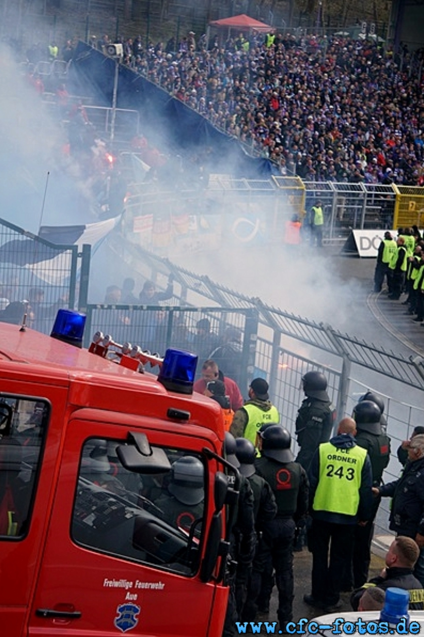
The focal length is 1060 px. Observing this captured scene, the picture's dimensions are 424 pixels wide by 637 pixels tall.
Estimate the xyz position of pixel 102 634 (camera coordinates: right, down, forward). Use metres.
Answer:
(-0.48, 1.40, 4.71)

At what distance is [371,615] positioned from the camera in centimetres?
475

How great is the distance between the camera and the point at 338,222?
2827cm

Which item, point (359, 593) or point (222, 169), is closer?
point (359, 593)

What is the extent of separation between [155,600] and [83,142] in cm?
2154

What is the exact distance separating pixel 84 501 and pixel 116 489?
6.4 inches

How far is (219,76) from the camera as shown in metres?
34.8

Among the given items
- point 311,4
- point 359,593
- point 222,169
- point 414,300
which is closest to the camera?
point 359,593

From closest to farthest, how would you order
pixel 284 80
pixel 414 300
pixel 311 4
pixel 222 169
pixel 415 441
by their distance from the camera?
pixel 415 441 → pixel 414 300 → pixel 222 169 → pixel 284 80 → pixel 311 4

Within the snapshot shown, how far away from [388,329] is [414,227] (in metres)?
4.94

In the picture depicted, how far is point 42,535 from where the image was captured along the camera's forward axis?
4.55m

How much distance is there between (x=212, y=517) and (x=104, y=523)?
0.49m

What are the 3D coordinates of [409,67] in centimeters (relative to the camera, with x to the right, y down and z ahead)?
(793, -1007, 4276)

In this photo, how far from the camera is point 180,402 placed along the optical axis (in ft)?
16.2

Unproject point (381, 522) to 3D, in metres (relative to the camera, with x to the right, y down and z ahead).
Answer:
(1.61, 1.94, 10.08)

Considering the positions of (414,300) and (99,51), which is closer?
(414,300)

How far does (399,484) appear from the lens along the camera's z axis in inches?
302

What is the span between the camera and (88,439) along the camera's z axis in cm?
466

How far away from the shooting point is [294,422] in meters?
10.3

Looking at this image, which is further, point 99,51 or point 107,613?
point 99,51

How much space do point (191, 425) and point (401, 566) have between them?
186 centimetres

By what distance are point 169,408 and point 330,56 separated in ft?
122

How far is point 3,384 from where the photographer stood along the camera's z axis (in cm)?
454
